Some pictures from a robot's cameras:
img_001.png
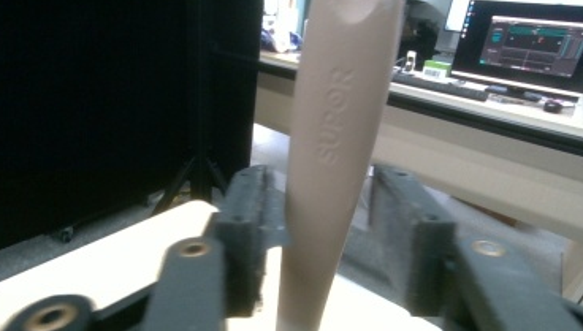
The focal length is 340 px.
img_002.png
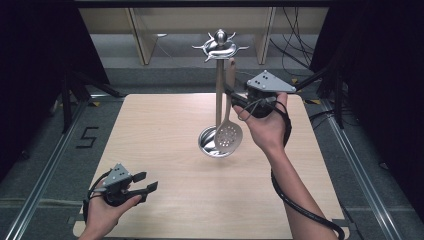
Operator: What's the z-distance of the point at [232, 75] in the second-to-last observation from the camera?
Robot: It's roughly 137.9 cm from the lens.
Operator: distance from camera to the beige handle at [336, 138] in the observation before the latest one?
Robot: About 8.7 cm from the camera.
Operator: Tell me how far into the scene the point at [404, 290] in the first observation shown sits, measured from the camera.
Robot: Close to 7.9 cm.
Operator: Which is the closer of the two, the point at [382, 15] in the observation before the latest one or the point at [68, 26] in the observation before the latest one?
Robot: The closer one is the point at [382, 15] in the observation before the latest one.
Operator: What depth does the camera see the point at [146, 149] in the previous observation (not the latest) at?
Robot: Somewhere near 135.8 cm.
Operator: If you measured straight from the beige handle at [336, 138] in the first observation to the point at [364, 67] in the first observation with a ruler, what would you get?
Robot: That's roughly 1.8 cm.
